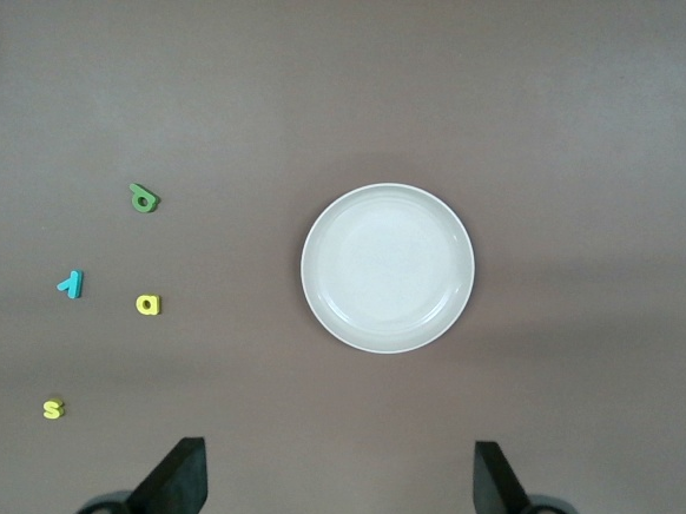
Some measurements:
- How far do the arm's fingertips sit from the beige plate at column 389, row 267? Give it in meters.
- I estimate 0.389 meters.
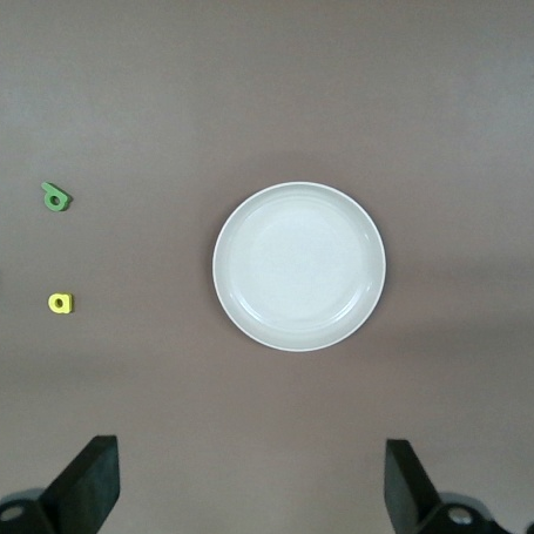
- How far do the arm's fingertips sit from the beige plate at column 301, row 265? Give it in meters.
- I estimate 0.389 meters.
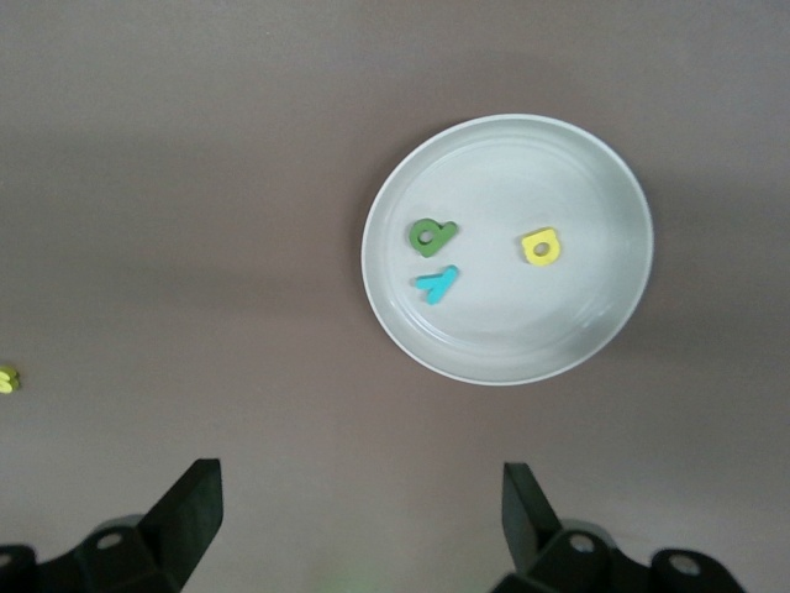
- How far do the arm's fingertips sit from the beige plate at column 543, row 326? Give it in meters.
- I estimate 0.242 meters.
